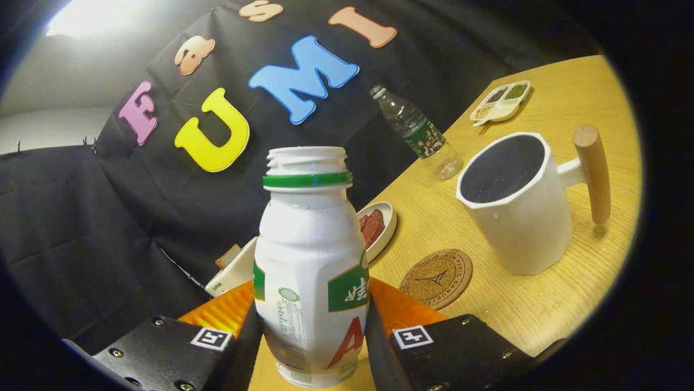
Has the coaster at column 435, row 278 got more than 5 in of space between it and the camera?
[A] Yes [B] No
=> A
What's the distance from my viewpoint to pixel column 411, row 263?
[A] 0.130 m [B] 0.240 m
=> B
